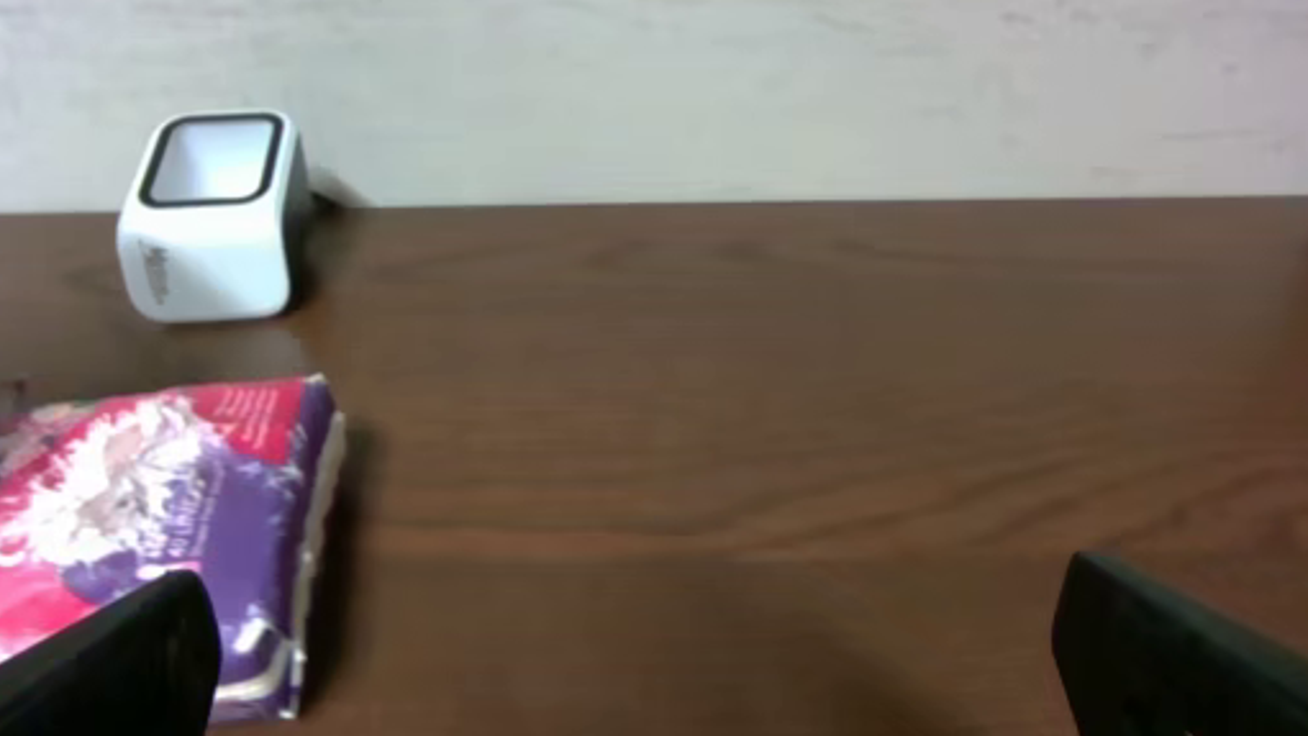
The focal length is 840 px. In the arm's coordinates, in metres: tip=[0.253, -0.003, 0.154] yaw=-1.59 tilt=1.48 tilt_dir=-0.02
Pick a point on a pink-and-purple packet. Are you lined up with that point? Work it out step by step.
Pink-and-purple packet: at (106, 493)
Going straight down, the gripper lands: below the picture
Gap right in the picture ~ -0.168 m
Gap up in the picture ~ 0.140 m
Picture right, in the arm's axes = (cos(yaw), sin(yaw)) = (cos(-1.59), sin(-1.59)) = (-0.019, -1.000)
Picture up, in the arm's axes = (-sin(yaw), cos(yaw)) = (1.000, -0.019)
Move = gap right * picture right + gap up * picture up = -0.168 * (-0.019, -1.000) + 0.140 * (1.000, -0.019) = (0.143, 0.165) m
Goal = tip + move = (0.253, -0.003) + (0.143, 0.165) = (0.396, 0.162) m
Length of the move = sqrt(0.143**2 + 0.165**2) = 0.218 m
Lined up (within 0.02 m)? 0.218 >= 0.02, so no
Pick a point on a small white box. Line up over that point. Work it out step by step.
Small white box: at (214, 214)
Going straight down, the gripper lands: below the picture
Gap right in the picture ~ -0.224 m
Gap up in the picture ~ 0.357 m
Picture right, in the arm's axes = (cos(yaw), sin(yaw)) = (cos(-1.59), sin(-1.59)) = (-0.019, -1.000)
Picture up, in the arm's axes = (-sin(yaw), cos(yaw)) = (1.000, -0.019)
Move = gap right * picture right + gap up * picture up = -0.224 * (-0.019, -1.000) + 0.357 * (1.000, -0.019) = (0.361, 0.217) m
Goal = tip + move = (0.253, -0.003) + (0.361, 0.217) = (0.614, 0.214) m
Length of the move = sqrt(0.361**2 + 0.217**2) = 0.421 m
Lined up before the move (within 0.02 m)? 0.421 >= 0.02, so no
